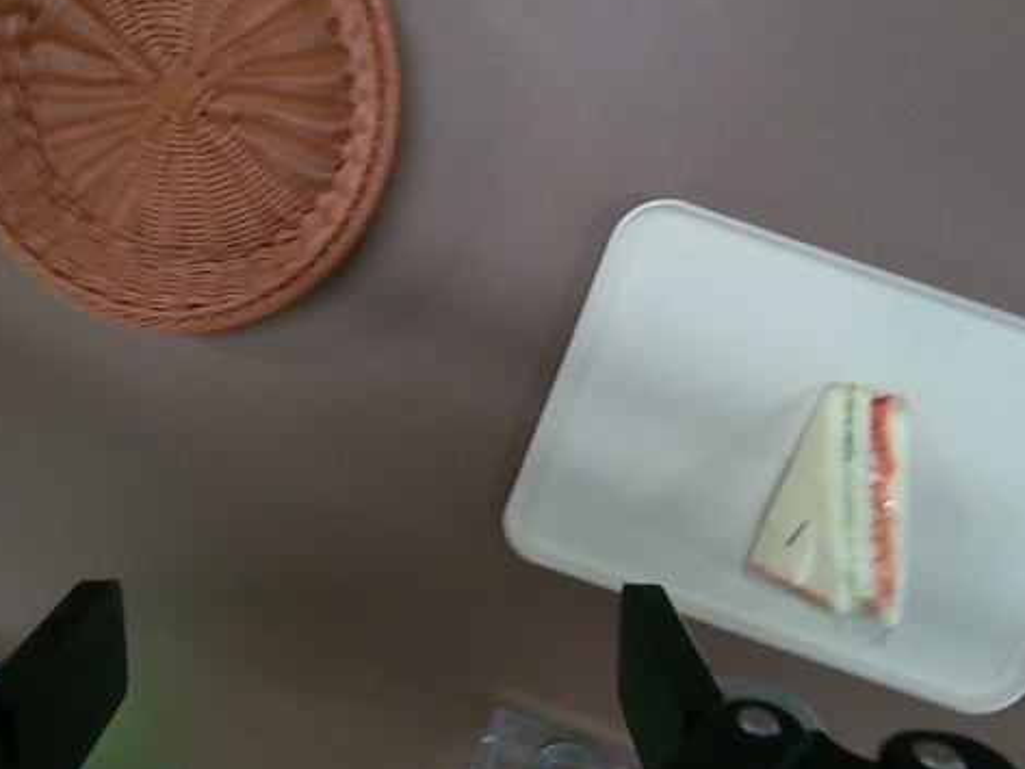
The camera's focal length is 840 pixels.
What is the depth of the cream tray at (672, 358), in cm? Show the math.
True size ≈ 26.8 cm
Opposite edges: (772, 644), (901, 279)
Size in the image = √((901 - 772)² + (644 - 279)²) = 387 px
Distance from the camera = focal length · true size / size in the image = 840 · 26.8 / 387 = 58.2 cm
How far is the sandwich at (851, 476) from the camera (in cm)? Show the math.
True size ≈ 13.7 cm
Opposite edges: (819, 602), (874, 393)
Size in the image = √((874 - 819)² + (602 - 393)²) = 216 px
Distance from the camera = focal length · true size / size in the image = 840 · 13.7 / 216 = 53.3 cm
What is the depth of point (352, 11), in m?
0.492
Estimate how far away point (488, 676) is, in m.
0.627
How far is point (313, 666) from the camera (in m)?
0.643
